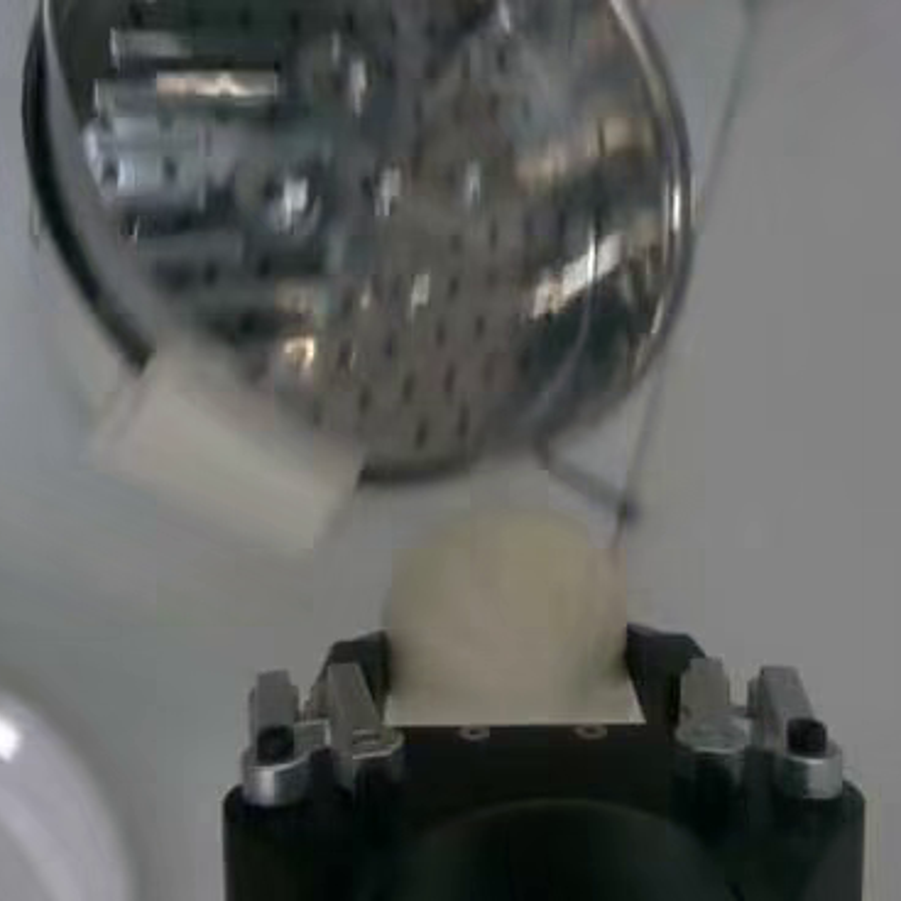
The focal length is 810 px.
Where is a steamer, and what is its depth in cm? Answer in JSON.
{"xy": [363, 224], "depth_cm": 37.5}
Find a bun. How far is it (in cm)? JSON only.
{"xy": [503, 608], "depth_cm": 22.7}
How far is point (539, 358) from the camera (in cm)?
40.7
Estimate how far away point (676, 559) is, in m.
0.584
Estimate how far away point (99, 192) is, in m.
0.316
